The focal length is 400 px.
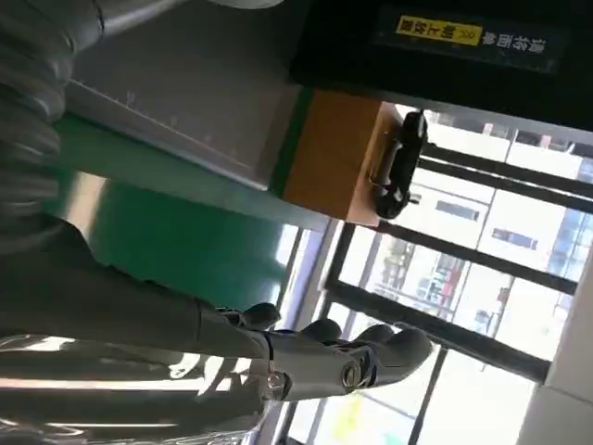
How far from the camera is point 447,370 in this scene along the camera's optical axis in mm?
2632

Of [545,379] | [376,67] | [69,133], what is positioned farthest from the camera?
[545,379]

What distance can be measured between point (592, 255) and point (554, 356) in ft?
1.947

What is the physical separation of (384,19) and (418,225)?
99.19 inches

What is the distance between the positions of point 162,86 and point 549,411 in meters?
2.580

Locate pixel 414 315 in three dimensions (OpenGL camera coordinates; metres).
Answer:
(0.843, -0.664, -2.794)

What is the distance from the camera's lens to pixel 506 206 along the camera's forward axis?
2568 millimetres

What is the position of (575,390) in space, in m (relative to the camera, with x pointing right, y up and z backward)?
(1.519, -0.916, -2.045)

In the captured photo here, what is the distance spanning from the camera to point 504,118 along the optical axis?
1.332 ft

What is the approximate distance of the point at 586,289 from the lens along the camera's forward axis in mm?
2039

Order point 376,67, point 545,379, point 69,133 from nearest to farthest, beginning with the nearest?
point 69,133 → point 376,67 → point 545,379

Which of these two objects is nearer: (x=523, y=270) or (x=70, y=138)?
(x=70, y=138)

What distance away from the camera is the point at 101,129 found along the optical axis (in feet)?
1.075

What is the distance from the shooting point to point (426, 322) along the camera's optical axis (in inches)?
108.08

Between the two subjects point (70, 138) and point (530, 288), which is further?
point (530, 288)

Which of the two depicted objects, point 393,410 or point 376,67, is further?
point 393,410

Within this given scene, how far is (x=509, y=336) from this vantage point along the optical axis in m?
2.503

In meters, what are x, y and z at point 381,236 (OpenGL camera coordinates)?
(0.635, -0.107, -2.954)

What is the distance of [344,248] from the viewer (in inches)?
118.94

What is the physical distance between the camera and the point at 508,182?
2535mm

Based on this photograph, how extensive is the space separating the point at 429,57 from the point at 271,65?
178 millimetres

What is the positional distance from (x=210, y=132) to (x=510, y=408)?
2.791 m

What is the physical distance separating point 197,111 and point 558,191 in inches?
103.98
